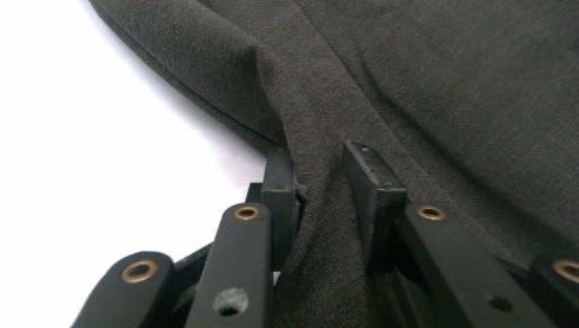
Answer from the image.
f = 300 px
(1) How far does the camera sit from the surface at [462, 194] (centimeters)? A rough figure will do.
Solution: It's roughly 9 cm from the lens.
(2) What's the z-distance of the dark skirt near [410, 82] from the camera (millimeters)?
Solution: Roughly 96 mm from the viewpoint.
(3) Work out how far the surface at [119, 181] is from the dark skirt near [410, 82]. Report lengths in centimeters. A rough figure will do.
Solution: Looks like 11 cm.
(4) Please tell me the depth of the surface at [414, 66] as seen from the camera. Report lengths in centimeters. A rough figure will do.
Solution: I'd say 10 cm.
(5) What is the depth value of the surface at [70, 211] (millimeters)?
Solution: About 111 mm.
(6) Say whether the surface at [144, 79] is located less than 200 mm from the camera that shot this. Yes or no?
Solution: yes
